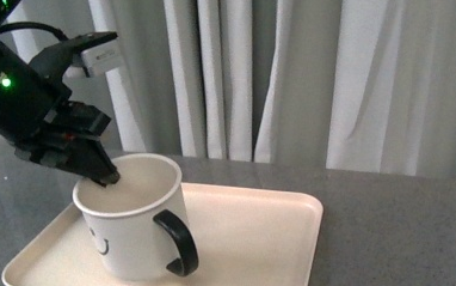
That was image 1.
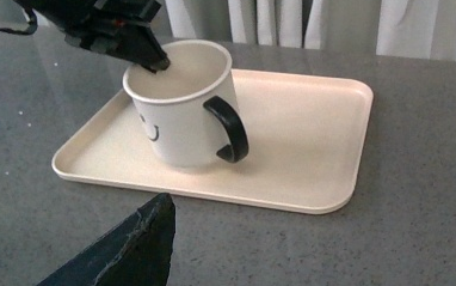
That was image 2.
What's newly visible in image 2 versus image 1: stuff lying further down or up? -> Down.
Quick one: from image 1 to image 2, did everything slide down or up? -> Up.
